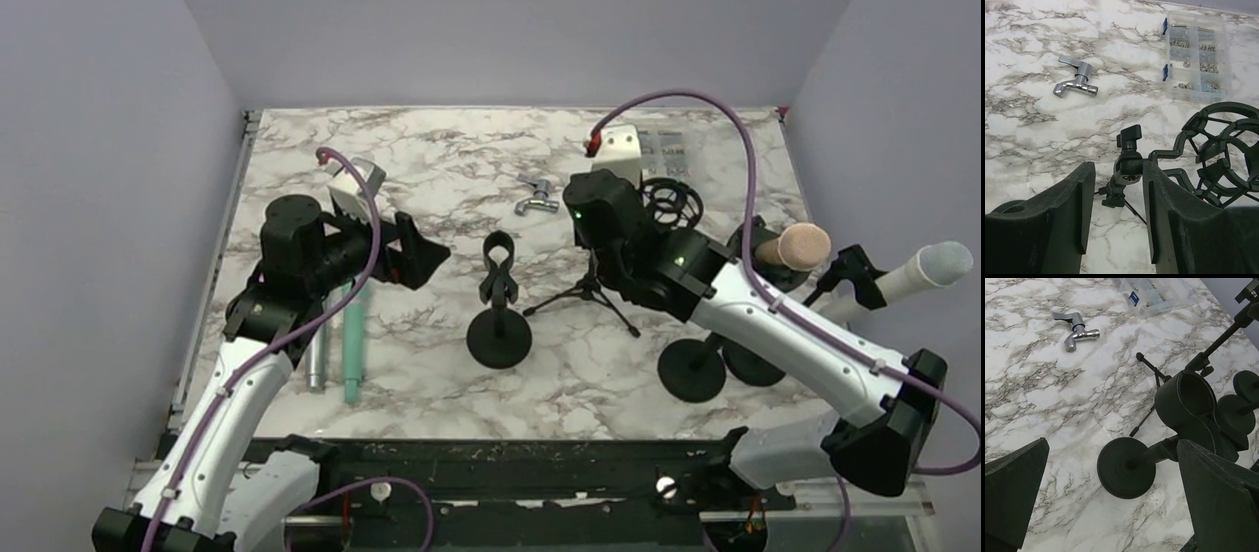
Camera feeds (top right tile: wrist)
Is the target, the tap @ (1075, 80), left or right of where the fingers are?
Left!

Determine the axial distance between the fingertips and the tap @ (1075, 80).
Estimated 0.287 metres.

